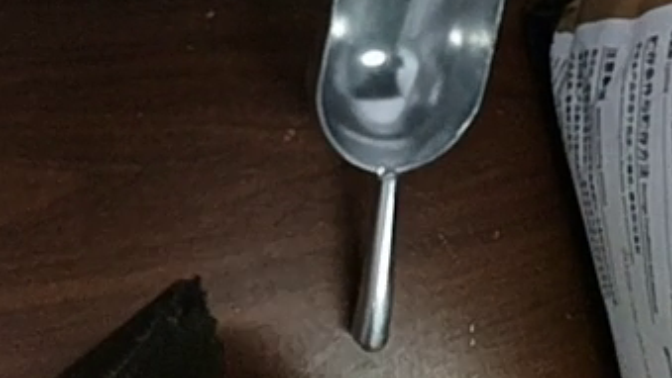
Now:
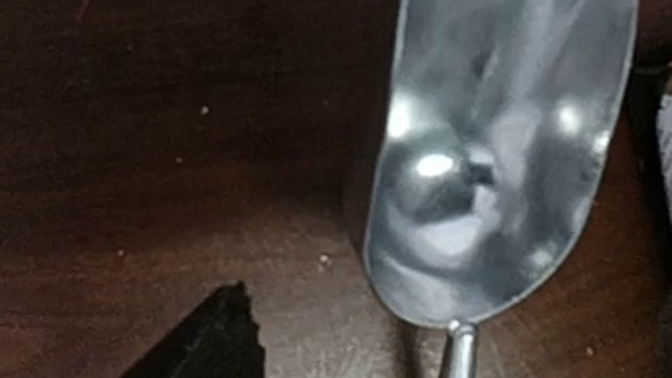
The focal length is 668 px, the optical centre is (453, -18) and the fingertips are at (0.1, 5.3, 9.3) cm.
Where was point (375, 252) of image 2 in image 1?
[327, 118]
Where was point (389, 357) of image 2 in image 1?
[335, 208]
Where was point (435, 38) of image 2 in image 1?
out of view
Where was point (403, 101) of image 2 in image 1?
[346, 12]
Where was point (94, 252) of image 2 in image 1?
[119, 113]
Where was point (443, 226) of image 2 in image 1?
[377, 103]
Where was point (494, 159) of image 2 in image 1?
[416, 54]
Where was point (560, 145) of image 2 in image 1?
[462, 43]
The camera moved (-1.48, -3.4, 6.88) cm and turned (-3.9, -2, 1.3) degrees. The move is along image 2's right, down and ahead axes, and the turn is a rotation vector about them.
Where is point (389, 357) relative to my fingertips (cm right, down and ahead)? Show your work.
In image 1: (335, 208)
Lens distortion: too large to triangulate
Depth by eye ≈ 16.0 cm
Right of the camera ≈ -1.7 cm
Down from the camera ≈ 10.1 cm
Offset = (right, down, depth) − fingertips = (-1.7, 10.1, 16.0) − (0.1, 5.3, 9.3) = (-1.8, 4.8, 6.7) cm
Would the fingertips close on that exact spot? no
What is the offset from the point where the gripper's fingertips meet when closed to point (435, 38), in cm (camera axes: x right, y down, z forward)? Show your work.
In image 1: out of view, so can't triangulate
Depth by eye ≈ 12.8 cm
Right of the camera = (x − centre x) × depth ÷ focal length = (435 − 453) × 12.8 ÷ 668 = -0.3 cm
Down from the camera = (y − centre y) × depth ÷ focal length = (38 − (-18)) × 12.8 ÷ 668 = 1.1 cm
Offset = (right, down, depth) − fingertips = (-0.3, 1.1, 12.8) − (0.1, 5.3, 9.3) = (-0.4, -4.2, 3.5) cm
Would the fingertips close on that exact spot? no
